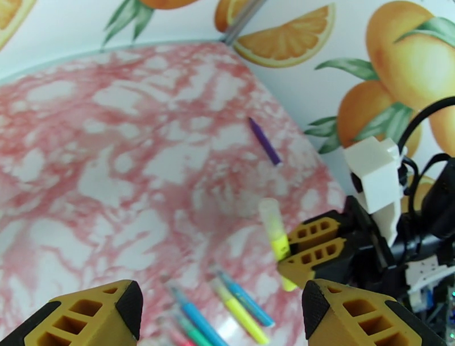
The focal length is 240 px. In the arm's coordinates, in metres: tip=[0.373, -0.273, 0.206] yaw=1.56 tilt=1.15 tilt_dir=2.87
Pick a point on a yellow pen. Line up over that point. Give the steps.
Yellow pen: pixel (269, 206)
Going straight down, the gripper lands at: (133, 303)
Gap right in the image ≈ 0.062 m
Gap up in the image ≈ 0.076 m
Image right, in the arm's axes = (cos(yaw), sin(yaw)) = (cos(1.56), sin(1.56)) = (0.011, 1.000)
Image up, in the arm's axes = (-sin(yaw), cos(yaw)) = (-1.000, 0.011)
Move = gap right × image right + gap up × image up = 0.062 × (0.011, 1.000) + 0.076 × (-1.000, 0.011) = (-0.075, 0.063) m
Target = tip + move = (0.373, -0.273) + (-0.075, 0.063) = (0.298, -0.210) m
Distance to move = √((-0.075)² + 0.063²) = 0.098 m
Lined up before the move (within 0.02 m)? 0.098 ≥ 0.02, so no
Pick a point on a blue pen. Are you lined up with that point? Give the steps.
Blue pen: pixel (258, 312)
Going straight down, the gripper lands at: (133, 303)
Gap right in the image ≈ 0.171 m
Gap up in the image ≈ -0.001 m
Image right, in the arm's axes = (cos(yaw), sin(yaw)) = (cos(1.56), sin(1.56)) = (0.011, 1.000)
Image up, in the arm's axes = (-sin(yaw), cos(yaw)) = (-1.000, 0.011)
Move = gap right × image right + gap up × image up = 0.171 × (0.011, 1.000) + (-0.001) × (-1.000, 0.011) = (0.003, 0.171) m
Target = tip + move = (0.373, -0.273) + (0.003, 0.171) = (0.376, -0.102) m
Distance to move = √(0.003² + 0.171²) = 0.171 m
Lined up (within 0.02 m)? 0.171 ≥ 0.02, so no
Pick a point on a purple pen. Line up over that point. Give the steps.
Purple pen: pixel (256, 128)
Going straight down, the gripper lands at: (133, 303)
Gap right in the image ≈ 0.186 m
Gap up in the image ≈ 0.349 m
Image right, in the arm's axes = (cos(yaw), sin(yaw)) = (cos(1.56), sin(1.56)) = (0.011, 1.000)
Image up, in the arm's axes = (-sin(yaw), cos(yaw)) = (-1.000, 0.011)
Move = gap right × image right + gap up × image up = 0.186 × (0.011, 1.000) + 0.349 × (-1.000, 0.011) = (-0.347, 0.190) m
Target = tip + move = (0.373, -0.273) + (-0.347, 0.190) = (0.026, -0.083) m
Distance to move = √((-0.347)² + 0.190²) = 0.396 m
Lined up before the move (within 0.02 m)? 0.396 ≥ 0.02, so no
